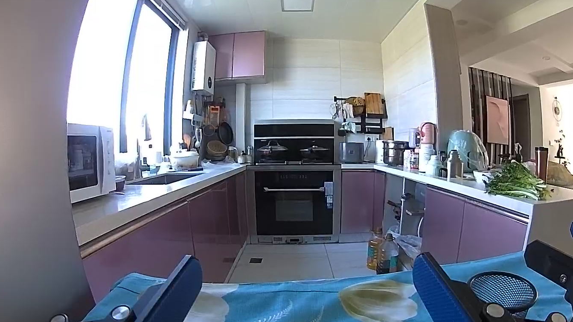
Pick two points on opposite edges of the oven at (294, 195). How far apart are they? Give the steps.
Real size ≈ 76.5 cm
Opposite edges: (294, 165), (294, 243)
Size in pixels = 243 - 165 = 78 px
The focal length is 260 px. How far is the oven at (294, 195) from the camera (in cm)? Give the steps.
Distance from the camera = focal length × real size / size in pixels = 260 × 76.5 / 78 = 255.0 cm
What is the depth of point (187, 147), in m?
2.136
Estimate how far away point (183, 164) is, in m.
1.949
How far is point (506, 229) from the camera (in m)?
0.737
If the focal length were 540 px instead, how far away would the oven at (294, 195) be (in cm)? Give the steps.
Distance from the camera = focal length × real size / size in pixels = 540 × 76.5 / 78 = 529.6 cm
